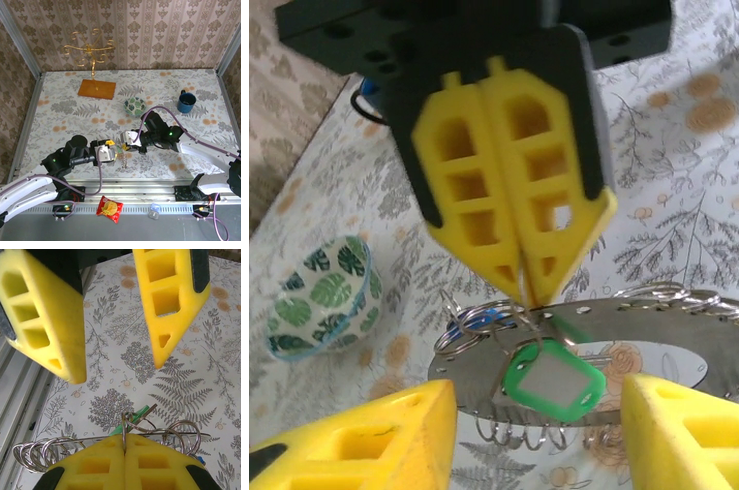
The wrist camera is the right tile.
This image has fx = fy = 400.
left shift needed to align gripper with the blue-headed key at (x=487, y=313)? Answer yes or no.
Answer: yes
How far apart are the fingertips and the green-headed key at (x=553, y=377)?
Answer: The gap is 0.018 m.
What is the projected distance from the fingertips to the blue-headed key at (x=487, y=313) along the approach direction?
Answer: Estimated 0.030 m.
